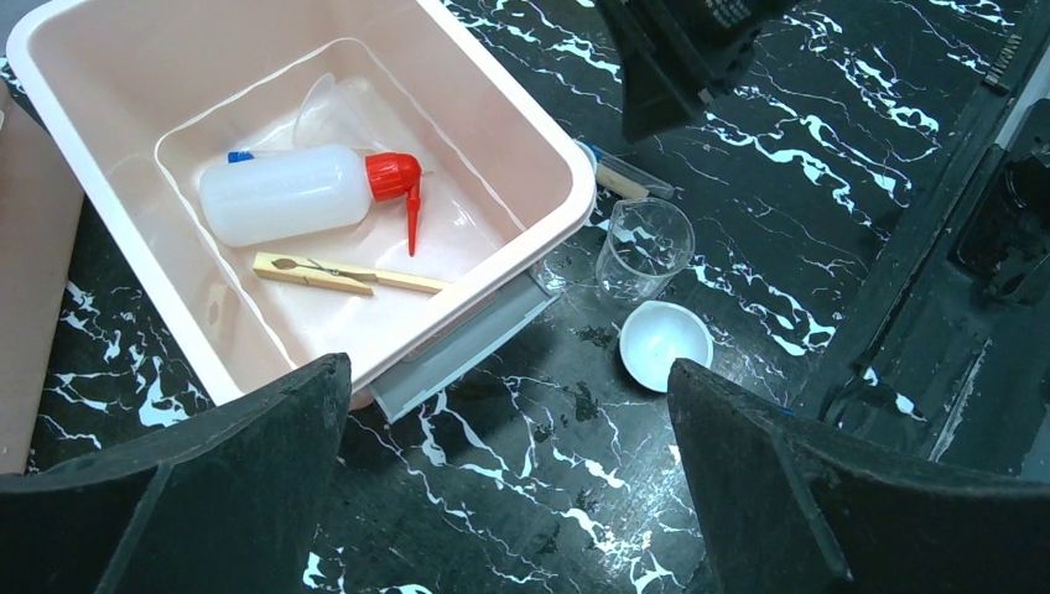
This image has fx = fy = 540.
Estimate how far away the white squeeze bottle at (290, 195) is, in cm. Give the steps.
Real size: about 14.9 cm
Opposite edges: (199, 192), (419, 201)
Size in pixels = sqrt((419 - 199)^2 + (201 - 192)^2) = 220 px
Distance = focal length * real size / size in pixels = 540 * 14.9 / 220 = 36.6 cm
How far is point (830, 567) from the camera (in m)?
0.073
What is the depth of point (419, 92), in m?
0.387
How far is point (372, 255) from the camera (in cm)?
40.7
